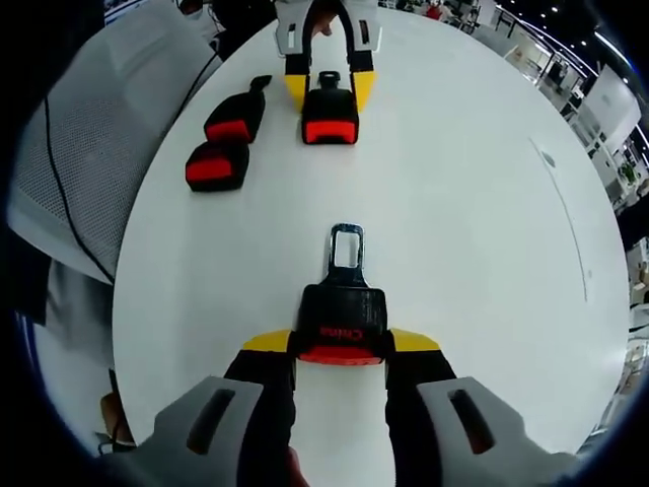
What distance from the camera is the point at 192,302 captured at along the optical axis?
130 millimetres

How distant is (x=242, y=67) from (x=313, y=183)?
12.61 inches

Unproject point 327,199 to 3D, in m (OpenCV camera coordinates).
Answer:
(-0.003, -0.033, 0.164)

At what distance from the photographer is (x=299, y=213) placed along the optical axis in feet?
0.522

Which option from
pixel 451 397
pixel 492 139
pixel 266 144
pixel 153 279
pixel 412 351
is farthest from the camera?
pixel 492 139

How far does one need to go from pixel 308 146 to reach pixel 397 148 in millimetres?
86

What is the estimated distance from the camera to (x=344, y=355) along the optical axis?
0.351ft

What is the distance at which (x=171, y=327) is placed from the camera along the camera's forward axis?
12.1cm

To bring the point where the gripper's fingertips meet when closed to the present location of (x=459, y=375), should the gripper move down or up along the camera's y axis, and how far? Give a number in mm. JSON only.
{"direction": "down", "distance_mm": 37}

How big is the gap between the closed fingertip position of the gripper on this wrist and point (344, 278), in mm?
40

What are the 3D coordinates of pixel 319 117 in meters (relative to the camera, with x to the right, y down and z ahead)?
(-0.009, -0.106, 0.160)

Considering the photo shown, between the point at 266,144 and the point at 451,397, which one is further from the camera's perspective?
the point at 266,144

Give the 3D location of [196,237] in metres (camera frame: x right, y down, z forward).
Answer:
(-0.109, -0.003, 0.149)

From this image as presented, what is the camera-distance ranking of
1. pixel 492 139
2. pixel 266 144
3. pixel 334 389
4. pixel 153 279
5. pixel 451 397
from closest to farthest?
pixel 451 397, pixel 334 389, pixel 153 279, pixel 266 144, pixel 492 139

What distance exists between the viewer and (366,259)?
147 mm

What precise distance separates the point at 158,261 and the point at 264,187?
0.376ft

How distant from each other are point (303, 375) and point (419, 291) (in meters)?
0.096

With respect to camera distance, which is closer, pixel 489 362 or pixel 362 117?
pixel 489 362

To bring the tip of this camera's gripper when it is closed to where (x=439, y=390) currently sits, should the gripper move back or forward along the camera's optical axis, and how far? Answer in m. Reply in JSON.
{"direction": "back", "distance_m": 0.072}

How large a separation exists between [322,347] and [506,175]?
0.912 ft

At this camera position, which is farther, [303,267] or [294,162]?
[294,162]

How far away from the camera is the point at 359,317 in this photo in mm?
117

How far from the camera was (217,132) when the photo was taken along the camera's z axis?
16.0 cm

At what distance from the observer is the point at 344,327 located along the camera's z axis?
0.113 metres

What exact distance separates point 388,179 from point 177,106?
328 mm

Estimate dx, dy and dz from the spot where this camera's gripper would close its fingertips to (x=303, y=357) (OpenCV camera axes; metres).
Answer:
(-0.019, 0.003, -0.018)

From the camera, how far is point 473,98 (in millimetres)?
264
